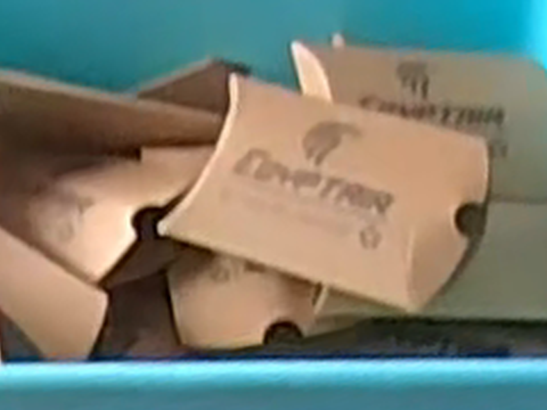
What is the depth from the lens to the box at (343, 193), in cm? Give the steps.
Edges: (206, 164), (470, 247)
True size across the view ≈ 8.1 cm
Size in the image = √((470 - 206)² + (247 - 164)²) = 277 px
Focal length ≈ 1430 px
Depth = focal length × true size / size in the image = 1430 × 8.1 / 277 = 41.8 cm
